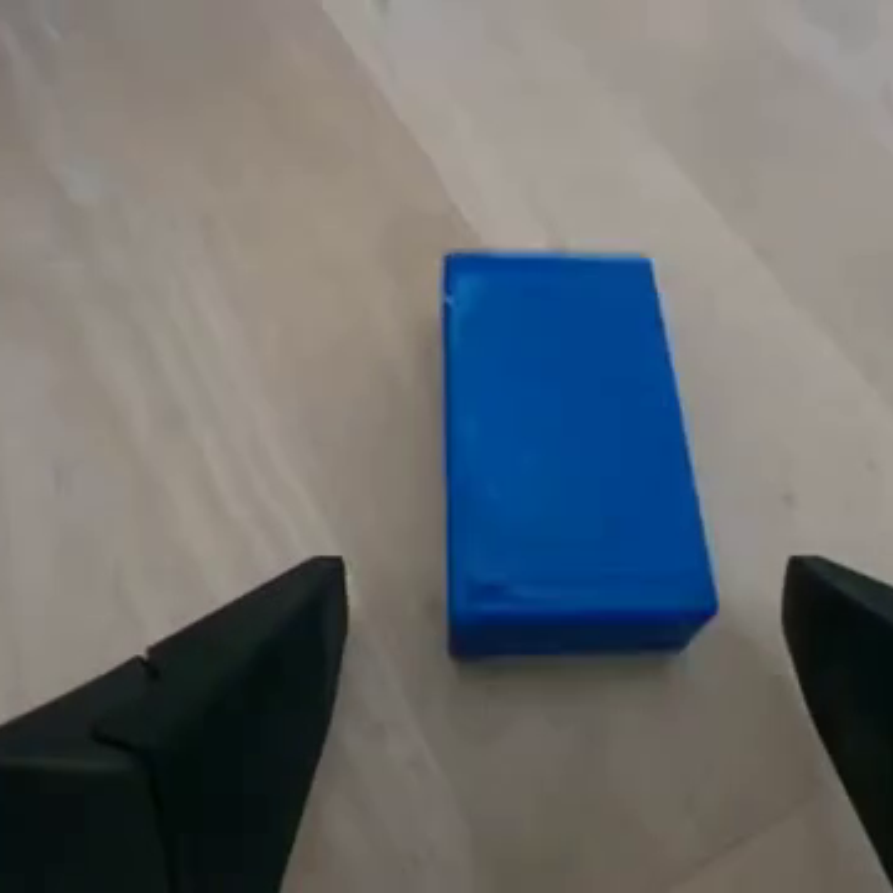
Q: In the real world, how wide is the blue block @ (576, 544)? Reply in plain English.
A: The breadth of the blue block @ (576, 544) is about 3.3 cm.
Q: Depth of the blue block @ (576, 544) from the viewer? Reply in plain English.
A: The depth of the blue block @ (576, 544) is 10.6 cm.
